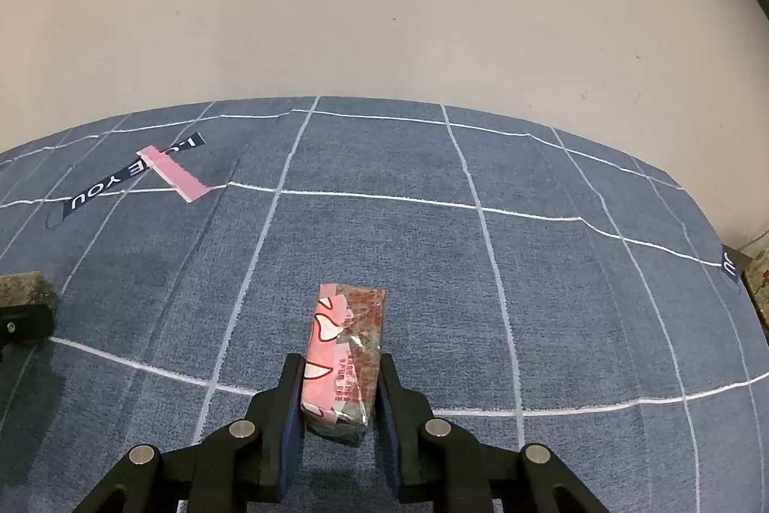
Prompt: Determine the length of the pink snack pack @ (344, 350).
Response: 51 millimetres

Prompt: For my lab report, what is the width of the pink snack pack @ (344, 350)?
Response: 23 millimetres

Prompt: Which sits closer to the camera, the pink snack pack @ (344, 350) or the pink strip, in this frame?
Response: the pink snack pack

